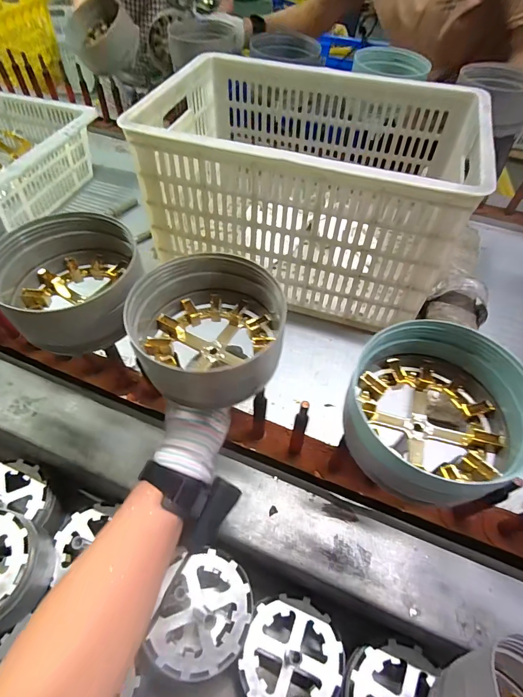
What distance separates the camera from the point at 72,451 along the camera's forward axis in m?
0.546

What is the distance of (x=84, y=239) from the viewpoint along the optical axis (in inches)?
16.95

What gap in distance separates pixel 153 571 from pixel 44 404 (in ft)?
1.103

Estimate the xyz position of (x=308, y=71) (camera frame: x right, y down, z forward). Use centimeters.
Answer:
(7.8, -46.0, 62.7)

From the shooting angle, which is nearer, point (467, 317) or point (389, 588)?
point (389, 588)

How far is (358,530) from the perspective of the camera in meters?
0.460

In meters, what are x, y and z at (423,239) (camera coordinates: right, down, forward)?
(0.208, -0.140, 0.485)

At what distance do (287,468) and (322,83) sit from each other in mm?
622

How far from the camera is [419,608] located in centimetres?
41.5

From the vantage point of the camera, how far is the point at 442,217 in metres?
0.462

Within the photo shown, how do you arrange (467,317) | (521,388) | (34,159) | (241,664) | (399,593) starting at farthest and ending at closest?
(34,159), (467,317), (241,664), (399,593), (521,388)

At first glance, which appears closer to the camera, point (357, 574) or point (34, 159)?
point (357, 574)

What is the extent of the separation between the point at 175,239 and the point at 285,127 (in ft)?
1.031

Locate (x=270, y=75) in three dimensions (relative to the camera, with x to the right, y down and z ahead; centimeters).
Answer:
(1.5, -46.5, 64.3)

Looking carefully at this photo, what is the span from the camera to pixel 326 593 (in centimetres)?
50.8

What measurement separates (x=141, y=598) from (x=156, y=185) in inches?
20.14

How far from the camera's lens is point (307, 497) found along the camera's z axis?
0.480 m

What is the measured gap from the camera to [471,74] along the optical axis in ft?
2.196

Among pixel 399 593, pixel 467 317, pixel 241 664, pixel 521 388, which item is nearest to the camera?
pixel 521 388

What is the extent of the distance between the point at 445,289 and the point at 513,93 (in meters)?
0.388

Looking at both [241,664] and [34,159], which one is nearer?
[241,664]

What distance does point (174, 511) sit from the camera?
13.32 inches

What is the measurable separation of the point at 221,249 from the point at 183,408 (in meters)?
0.328
